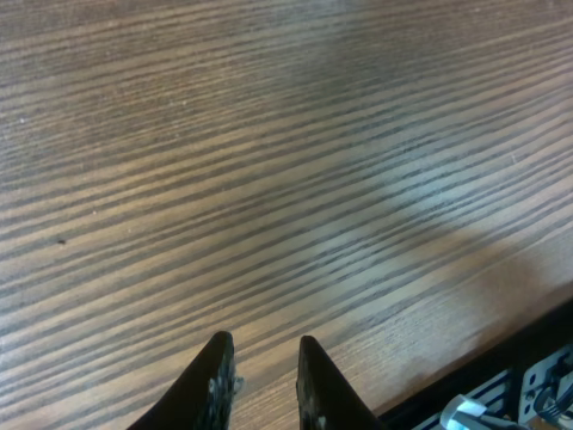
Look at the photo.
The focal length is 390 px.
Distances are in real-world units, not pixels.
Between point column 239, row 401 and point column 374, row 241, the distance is 11.4 centimetres.
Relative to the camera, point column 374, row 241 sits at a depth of 21.1 centimetres.
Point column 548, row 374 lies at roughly 30.5 centimetres from the camera.
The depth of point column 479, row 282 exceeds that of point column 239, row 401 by 5.9 centimetres.
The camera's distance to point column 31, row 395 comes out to 15.6 centimetres.
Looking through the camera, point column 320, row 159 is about 17.8 centimetres away.
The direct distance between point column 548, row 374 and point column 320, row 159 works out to 27.1 centimetres.
